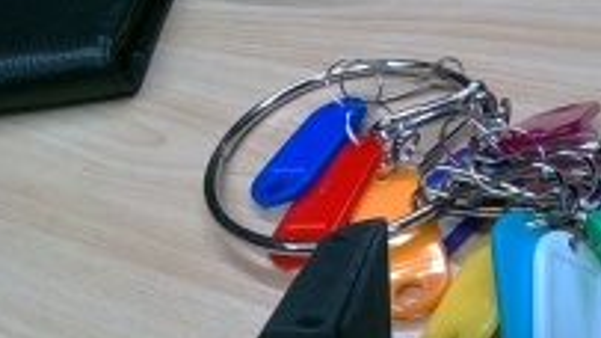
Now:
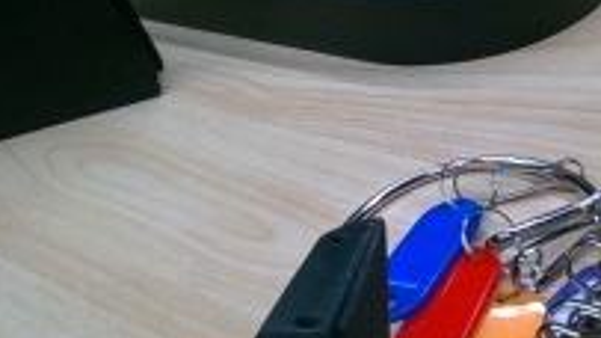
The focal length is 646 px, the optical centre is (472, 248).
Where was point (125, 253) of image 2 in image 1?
[10, 164]
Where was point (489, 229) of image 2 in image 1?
[372, 119]
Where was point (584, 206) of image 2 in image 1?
[462, 96]
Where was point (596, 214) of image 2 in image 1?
[472, 103]
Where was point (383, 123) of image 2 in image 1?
[274, 38]
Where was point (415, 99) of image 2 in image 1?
[306, 16]
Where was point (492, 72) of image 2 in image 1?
out of view
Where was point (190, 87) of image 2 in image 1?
hidden
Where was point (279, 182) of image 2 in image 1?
[170, 94]
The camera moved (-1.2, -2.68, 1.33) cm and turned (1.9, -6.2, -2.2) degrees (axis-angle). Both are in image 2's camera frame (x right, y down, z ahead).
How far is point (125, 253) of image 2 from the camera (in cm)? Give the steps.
Match in image 1: (10, 164)
Lens distortion: small
Corrected for the turn = (10, 164) rotated by (-1.9, 6.2, 2.2) degrees = (113, 175)
Shift in y = 175 - 253 = -78 px
Pixels from centre = 175 - 248 = -73 px
Depth = (focal length × move down - pixels from centre × move ahead) / shift = (646 × (-2.68) - (-73) × 1.33) / (-78) = (-1731.28 - (-97.09)) / (-78) = -1634.19 / (-78) = 21.0 cm
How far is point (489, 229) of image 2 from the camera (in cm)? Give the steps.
Match in image 1: (372, 119)
Lens distortion: small
Corrected for the turn = (372, 119) rotated by (-1.9, 6.2, 2.2) degrees = (448, 140)
Shift in y = 140 - 229 = -89 px
Pixels from centre = 140 - 248 = -108 px
Depth = (focal length × move down - pixels from centre × move ahead) / shift = (646 × (-2.68) - (-108) × 1.33) / (-89) = (-1731.28 - (-143.64)) / (-89) = -1587.64 / (-89) = 17.8 cm
